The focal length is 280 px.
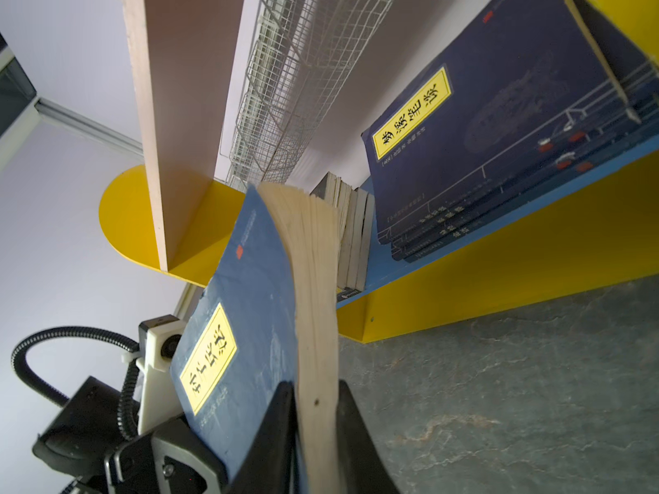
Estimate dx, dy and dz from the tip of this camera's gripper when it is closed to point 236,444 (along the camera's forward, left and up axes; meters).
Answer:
(0.042, 0.039, -0.044)

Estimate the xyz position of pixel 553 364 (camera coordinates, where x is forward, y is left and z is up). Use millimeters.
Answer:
(283, -212, -105)

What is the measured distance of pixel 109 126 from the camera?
75.5 cm

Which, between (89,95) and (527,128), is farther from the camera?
(89,95)

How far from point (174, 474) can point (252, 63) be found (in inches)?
20.49

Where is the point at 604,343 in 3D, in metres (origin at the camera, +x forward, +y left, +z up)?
(0.257, -0.234, -0.077)

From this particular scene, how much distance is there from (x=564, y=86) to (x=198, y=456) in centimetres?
29.1

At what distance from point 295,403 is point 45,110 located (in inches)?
42.76

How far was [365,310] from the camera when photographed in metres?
0.596

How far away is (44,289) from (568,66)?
0.986m

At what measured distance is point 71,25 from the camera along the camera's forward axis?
0.510m

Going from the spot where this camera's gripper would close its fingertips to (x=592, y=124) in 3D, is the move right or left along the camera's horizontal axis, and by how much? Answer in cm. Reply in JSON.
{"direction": "right", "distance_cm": 14.2}

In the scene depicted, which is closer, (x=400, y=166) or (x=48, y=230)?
(x=400, y=166)

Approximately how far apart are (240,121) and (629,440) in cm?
67.4

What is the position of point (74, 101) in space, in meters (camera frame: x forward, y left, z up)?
(0.694, 0.692, 0.368)

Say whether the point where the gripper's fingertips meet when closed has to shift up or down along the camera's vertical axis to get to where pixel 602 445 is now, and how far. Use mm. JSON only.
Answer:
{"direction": "down", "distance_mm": 98}

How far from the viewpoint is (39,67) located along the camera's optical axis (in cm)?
61.6

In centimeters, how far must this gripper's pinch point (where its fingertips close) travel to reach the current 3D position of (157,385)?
18.2

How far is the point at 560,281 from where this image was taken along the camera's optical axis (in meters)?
0.294

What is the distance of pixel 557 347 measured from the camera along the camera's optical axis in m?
0.286

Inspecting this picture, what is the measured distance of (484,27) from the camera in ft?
0.693

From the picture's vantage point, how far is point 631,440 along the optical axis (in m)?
0.225

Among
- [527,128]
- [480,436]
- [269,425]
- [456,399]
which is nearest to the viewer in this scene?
[269,425]

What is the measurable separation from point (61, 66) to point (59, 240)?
1.305 ft

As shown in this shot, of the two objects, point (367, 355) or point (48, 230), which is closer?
point (367, 355)

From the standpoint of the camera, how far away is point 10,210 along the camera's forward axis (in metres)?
0.649

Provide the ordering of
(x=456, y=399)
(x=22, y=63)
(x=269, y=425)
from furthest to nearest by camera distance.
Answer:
(x=22, y=63), (x=456, y=399), (x=269, y=425)
